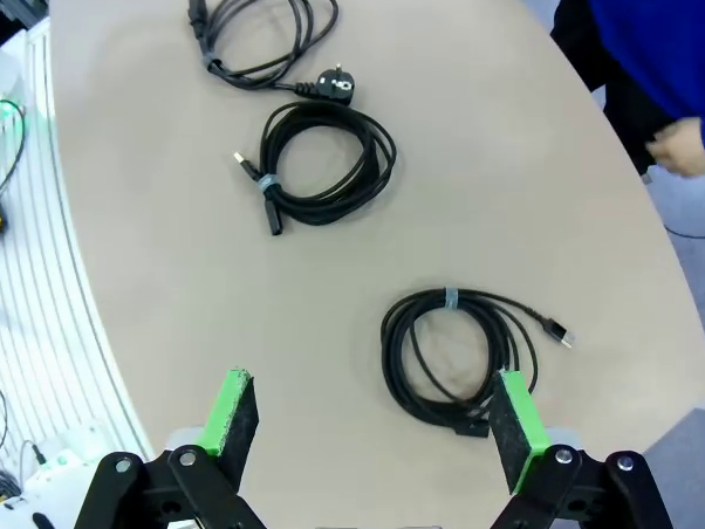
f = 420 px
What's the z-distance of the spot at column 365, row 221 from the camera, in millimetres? 397 millimetres
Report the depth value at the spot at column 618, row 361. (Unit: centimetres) 37.1 centimetres
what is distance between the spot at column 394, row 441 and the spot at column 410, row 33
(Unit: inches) 16.9 inches
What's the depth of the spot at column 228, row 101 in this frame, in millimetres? 420 millimetres
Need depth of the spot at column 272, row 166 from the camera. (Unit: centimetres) 39.3 centimetres
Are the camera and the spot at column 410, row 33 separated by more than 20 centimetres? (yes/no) yes
